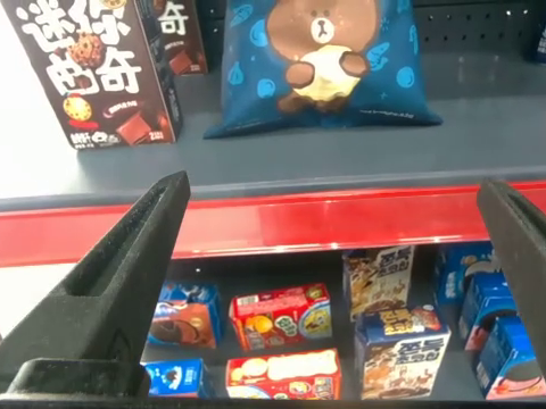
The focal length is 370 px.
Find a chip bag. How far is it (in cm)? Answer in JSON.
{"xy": [327, 63], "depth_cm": 27.9}
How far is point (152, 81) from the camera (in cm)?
28.8
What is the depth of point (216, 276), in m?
0.669
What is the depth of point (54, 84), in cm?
28.8
